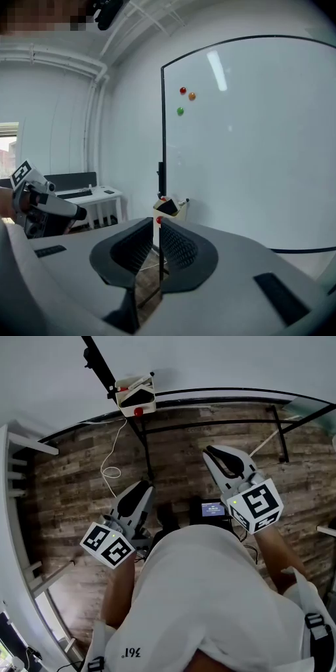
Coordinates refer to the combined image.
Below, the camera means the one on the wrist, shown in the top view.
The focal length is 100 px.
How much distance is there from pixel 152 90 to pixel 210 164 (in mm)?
1097

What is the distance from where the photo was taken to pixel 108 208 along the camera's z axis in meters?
1.50

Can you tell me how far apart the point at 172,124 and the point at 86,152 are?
155.5 centimetres

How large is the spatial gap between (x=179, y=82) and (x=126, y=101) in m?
1.24

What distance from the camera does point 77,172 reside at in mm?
1178

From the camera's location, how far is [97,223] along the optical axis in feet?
4.51

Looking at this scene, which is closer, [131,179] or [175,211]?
[175,211]

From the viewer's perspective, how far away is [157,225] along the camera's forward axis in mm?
376

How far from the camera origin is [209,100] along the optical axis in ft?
1.06

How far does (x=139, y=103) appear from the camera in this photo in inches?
42.43

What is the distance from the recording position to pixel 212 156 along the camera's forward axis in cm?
33.7

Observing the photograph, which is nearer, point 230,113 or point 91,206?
point 230,113

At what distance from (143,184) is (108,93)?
6.287 feet

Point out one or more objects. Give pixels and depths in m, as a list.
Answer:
- box (177, 210): 0.340 m

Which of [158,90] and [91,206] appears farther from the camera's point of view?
[91,206]

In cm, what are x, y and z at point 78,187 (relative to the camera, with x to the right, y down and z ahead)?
(-130.8, 28.6, 110.9)

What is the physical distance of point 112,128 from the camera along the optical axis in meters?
1.50

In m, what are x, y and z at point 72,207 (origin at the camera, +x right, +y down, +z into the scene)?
(-0.159, 0.067, 0.114)
